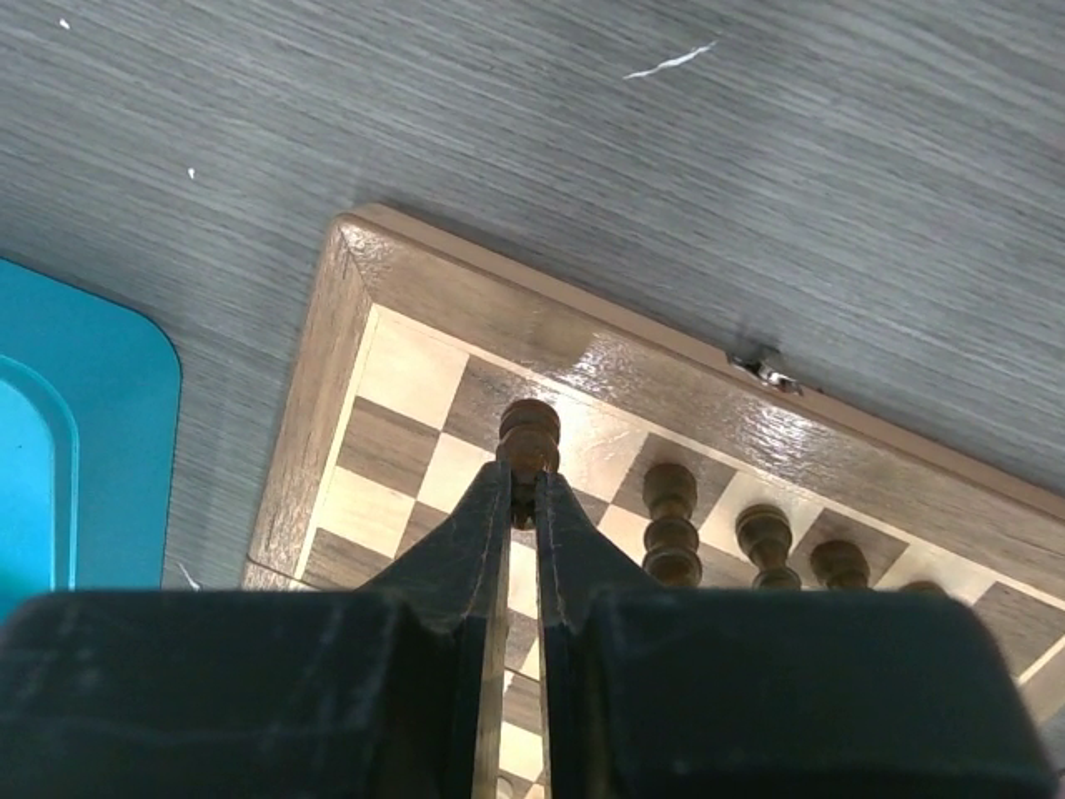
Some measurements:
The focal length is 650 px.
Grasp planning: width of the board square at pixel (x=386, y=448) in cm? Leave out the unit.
2.9
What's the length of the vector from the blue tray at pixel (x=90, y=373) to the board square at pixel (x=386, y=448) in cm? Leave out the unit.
10.0
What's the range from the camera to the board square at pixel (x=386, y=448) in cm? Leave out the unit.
22.1
